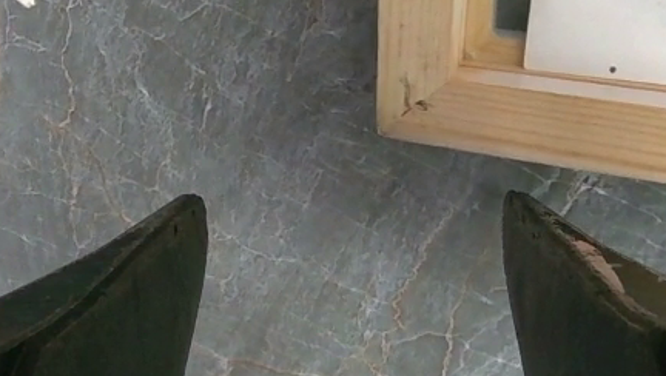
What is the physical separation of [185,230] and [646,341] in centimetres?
8.5

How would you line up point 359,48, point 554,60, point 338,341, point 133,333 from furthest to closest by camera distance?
1. point 338,341
2. point 359,48
3. point 554,60
4. point 133,333

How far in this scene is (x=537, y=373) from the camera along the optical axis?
0.396 feet

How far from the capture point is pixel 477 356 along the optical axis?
0.180 m

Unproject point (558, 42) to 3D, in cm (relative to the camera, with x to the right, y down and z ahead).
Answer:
(4.4, -2.8, 12.6)

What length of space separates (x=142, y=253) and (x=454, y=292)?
9.0cm

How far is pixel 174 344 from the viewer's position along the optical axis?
12.6 centimetres

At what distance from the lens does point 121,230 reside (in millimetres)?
208

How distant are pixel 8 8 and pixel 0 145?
0.047 meters

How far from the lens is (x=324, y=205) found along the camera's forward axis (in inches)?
6.90

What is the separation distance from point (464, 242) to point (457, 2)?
66mm

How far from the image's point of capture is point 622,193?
144 mm

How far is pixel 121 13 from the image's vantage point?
0.170 m

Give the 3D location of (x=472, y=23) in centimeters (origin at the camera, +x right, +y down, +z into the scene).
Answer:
(2.7, -3.2, 12.5)

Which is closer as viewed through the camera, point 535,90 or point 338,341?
point 535,90

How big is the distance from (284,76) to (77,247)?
0.334ft

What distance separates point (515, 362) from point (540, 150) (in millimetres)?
74

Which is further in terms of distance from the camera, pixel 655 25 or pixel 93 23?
pixel 93 23

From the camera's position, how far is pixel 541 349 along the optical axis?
11.7 cm

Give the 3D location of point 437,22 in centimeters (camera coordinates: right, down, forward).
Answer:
(1.9, -3.1, 12.1)

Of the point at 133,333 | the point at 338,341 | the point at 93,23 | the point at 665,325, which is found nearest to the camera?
the point at 665,325

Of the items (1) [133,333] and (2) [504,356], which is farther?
(2) [504,356]

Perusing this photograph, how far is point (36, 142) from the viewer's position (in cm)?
20.4
